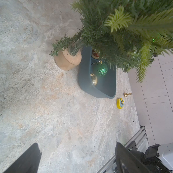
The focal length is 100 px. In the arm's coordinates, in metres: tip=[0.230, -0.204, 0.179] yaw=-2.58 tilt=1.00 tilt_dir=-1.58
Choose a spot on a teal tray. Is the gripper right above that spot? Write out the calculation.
Teal tray: at (84, 78)
Going straight down, the gripper lands at: (29, 133)
Gap right in the image ≈ 0.137 m
Gap up in the image ≈ 0.155 m
Image right, in the arm's axes = (cos(yaw), sin(yaw)) = (cos(-2.58), sin(-2.58)) = (-0.846, -0.533)
Image up, in the arm's axes = (-sin(yaw), cos(yaw)) = (0.533, -0.846)
Move = gap right × image right + gap up × image up = 0.137 × (-0.846, -0.533) + 0.155 × (0.533, -0.846) = (-0.033, -0.204) m
New position = tip + move = (0.230, -0.204) + (-0.033, -0.204) = (0.197, -0.408) m
Length of the move = √((-0.033)² + (-0.204)²) = 0.207 m
Lined up (within 0.02 m)? 0.207 ≥ 0.02, so no
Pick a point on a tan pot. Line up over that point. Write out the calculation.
Tan pot: at (68, 60)
Going straight down, the gripper lands at: (29, 133)
Gap right in the image ≈ 0.065 m
Gap up in the image ≈ 0.182 m
Image right, in the arm's axes = (cos(yaw), sin(yaw)) = (cos(-2.58), sin(-2.58)) = (-0.846, -0.533)
Image up, in the arm's axes = (-sin(yaw), cos(yaw)) = (0.533, -0.846)
Move = gap right × image right + gap up × image up = 0.065 × (-0.846, -0.533) + 0.182 × (0.533, -0.846) = (0.042, -0.189) m
New position = tip + move = (0.230, -0.204) + (0.042, -0.189) = (0.272, -0.393) m
Length of the move = √(0.042² + (-0.189)²) = 0.194 m
Lined up before the move (within 0.02 m)? 0.194 ≥ 0.02, so no
